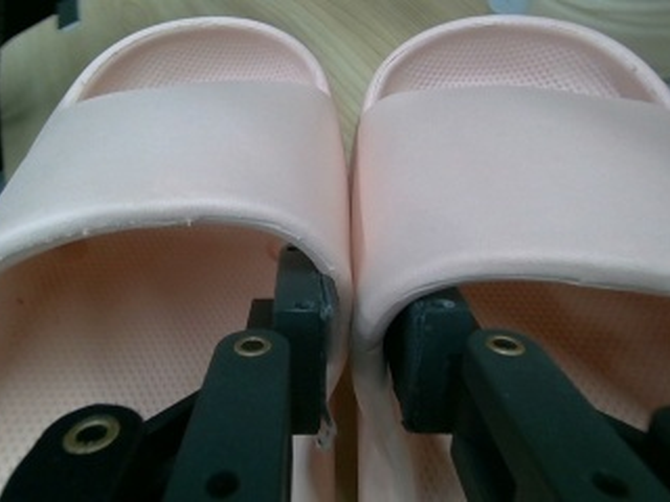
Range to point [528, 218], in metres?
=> Around 0.078 metres.
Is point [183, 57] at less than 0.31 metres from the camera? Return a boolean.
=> True
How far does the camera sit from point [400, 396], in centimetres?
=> Around 8.3 centimetres.
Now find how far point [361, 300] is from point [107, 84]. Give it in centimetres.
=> Around 14.1 centimetres.
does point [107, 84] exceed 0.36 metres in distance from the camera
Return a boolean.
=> False
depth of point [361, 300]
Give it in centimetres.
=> Around 8.6 centimetres.
